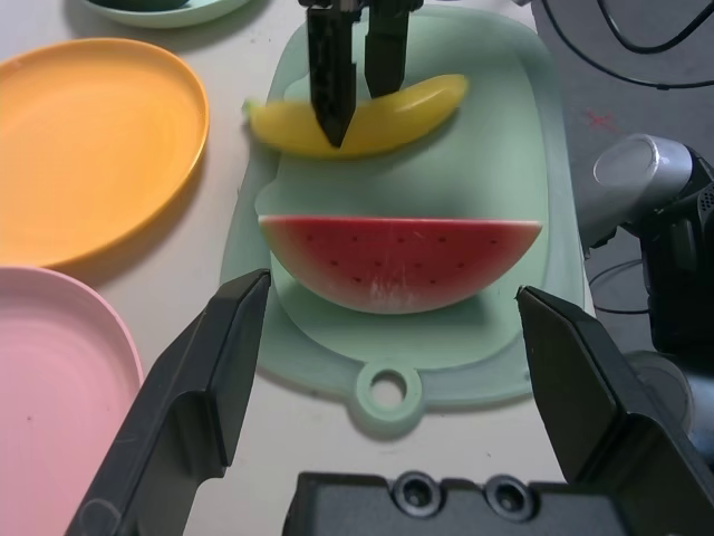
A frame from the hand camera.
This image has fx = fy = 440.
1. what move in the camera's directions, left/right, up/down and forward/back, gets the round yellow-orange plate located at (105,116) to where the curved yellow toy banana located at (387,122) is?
Right: 21.1 cm; down: 1.8 cm; back: 3.9 cm
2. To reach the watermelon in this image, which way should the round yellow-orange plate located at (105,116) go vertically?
Down
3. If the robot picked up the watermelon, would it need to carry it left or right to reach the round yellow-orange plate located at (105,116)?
Left
